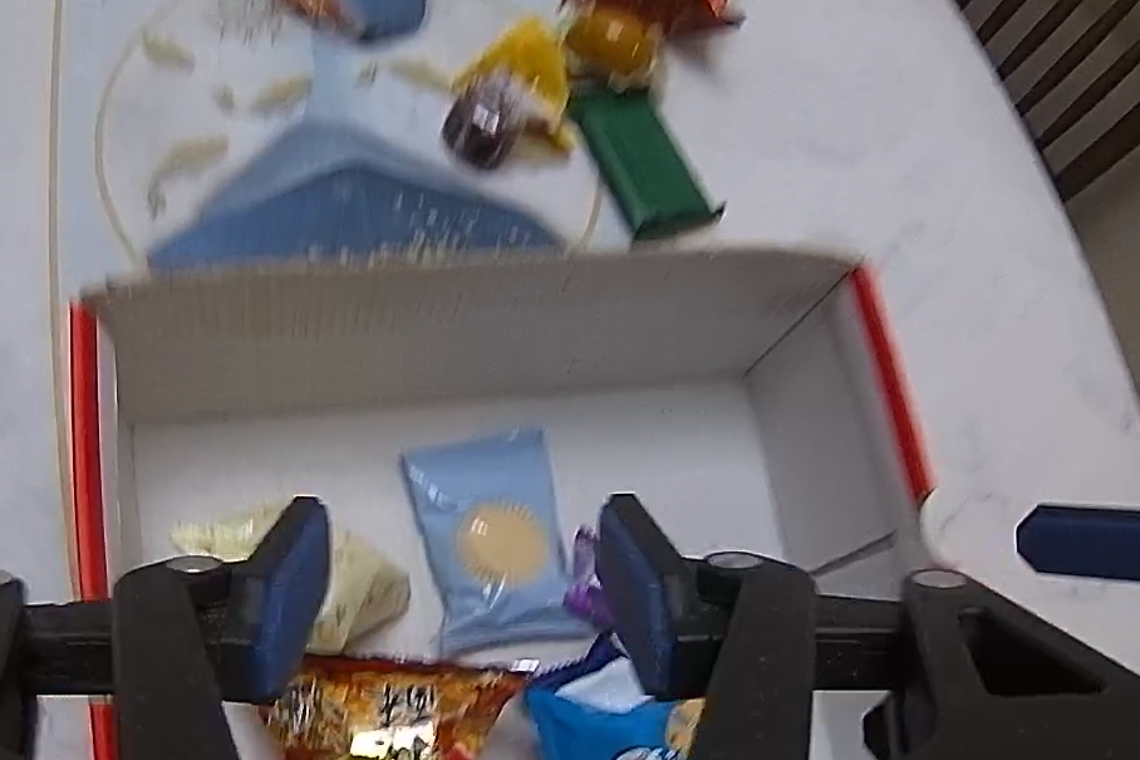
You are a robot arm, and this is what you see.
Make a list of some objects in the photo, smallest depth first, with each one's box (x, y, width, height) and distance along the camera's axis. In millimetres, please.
1. blue snack packet: [401, 428, 189, 229]; 361 mm
2. white cardboard box: [72, 249, 857, 408]; 419 mm

